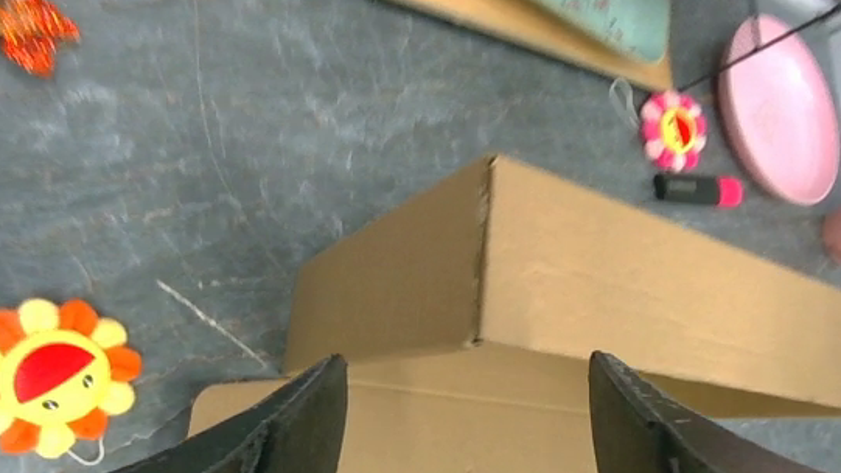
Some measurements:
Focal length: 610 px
Compared with the flower toy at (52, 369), the jaws are further to the right in the image.
The side of the image the paper box at (467, 307) must move toward to reach the flower toy is the left.
